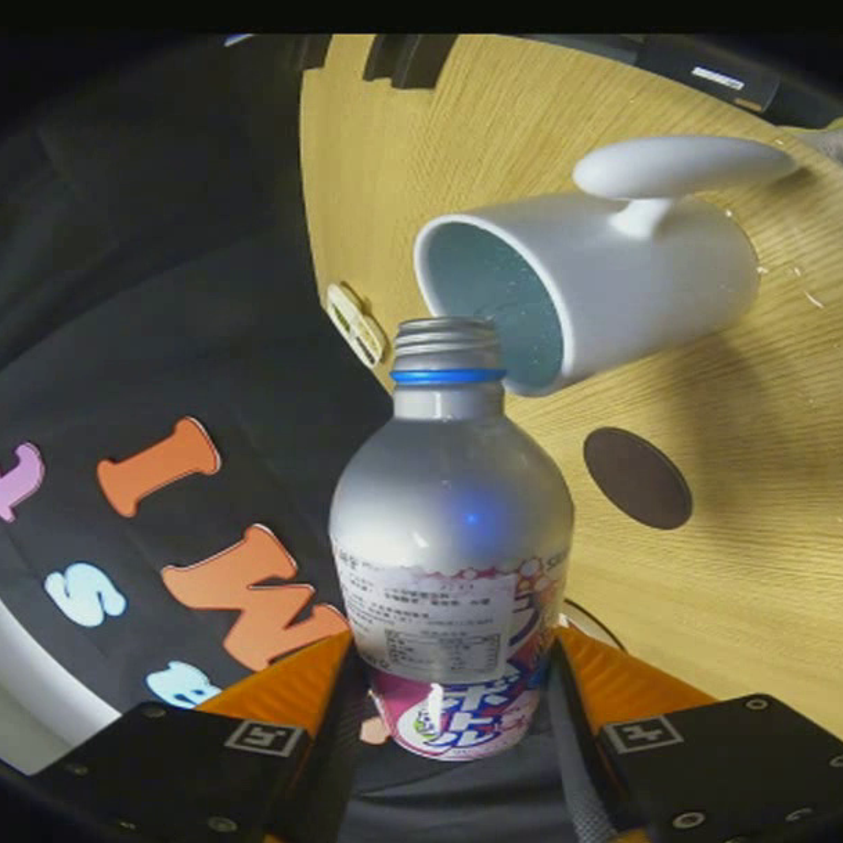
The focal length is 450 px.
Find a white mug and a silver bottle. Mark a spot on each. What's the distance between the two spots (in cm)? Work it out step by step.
White mug: pixel (604, 280), depth ~ 8.7 cm
Silver bottle: pixel (450, 504), depth ~ 9.1 cm
Offset across the image ~ 6.6 cm
Depth offset = 9.1 - 8.7 = 0.4 cm
Straight-line distance = sqrt(offset across the image**2 + depth offset**2) = sqrt(6.6**2 + 0.4**2) = 6.6 cm
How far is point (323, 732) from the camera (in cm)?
8.2
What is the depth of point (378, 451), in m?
0.10
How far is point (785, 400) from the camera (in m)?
0.12
